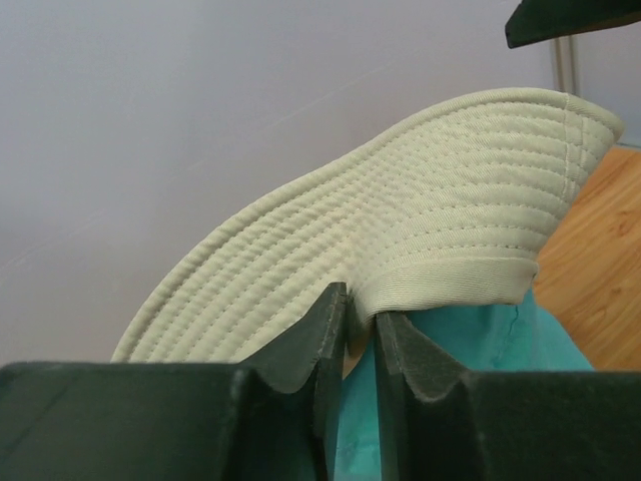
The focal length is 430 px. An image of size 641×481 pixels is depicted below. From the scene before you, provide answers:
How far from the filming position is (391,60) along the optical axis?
0.600 meters

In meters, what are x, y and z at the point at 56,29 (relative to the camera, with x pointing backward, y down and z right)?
(-0.448, -0.206, -0.256)

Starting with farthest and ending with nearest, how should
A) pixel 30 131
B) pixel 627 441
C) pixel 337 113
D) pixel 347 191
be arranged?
pixel 337 113 → pixel 30 131 → pixel 347 191 → pixel 627 441

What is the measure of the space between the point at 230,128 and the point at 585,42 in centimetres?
59.9

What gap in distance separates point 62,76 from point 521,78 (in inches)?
25.94

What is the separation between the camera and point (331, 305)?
12.2 centimetres

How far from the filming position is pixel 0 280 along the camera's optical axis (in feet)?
1.639

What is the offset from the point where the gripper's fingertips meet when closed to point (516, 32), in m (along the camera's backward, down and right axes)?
(-0.078, -0.134, 0.093)

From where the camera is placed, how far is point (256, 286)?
0.509 ft

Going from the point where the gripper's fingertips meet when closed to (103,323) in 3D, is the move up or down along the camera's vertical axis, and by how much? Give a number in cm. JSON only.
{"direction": "down", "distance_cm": 8.3}

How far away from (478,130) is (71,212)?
19.36 inches

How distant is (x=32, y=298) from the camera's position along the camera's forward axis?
51.9cm

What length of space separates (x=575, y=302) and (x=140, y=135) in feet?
1.688

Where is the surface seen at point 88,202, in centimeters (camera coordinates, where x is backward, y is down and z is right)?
(-50.9, -4.2, -25.7)

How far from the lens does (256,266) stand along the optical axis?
0.157 metres

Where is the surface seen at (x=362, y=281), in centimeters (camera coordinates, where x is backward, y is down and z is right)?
(-13.7, 1.3, 1.4)

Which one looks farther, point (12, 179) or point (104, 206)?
point (104, 206)

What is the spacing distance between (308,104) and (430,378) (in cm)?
54.1

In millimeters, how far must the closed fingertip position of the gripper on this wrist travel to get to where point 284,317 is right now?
27

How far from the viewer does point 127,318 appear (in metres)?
0.569

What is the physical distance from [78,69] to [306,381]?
50.4 cm

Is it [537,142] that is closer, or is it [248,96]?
[537,142]

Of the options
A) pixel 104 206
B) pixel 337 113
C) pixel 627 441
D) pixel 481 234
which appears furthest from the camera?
pixel 337 113

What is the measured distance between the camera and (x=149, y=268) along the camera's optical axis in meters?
0.560

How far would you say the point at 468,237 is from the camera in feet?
0.417

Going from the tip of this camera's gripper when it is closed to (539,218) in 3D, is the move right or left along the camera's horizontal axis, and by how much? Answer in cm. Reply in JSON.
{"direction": "right", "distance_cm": 5.4}

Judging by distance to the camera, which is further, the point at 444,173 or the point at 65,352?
the point at 65,352
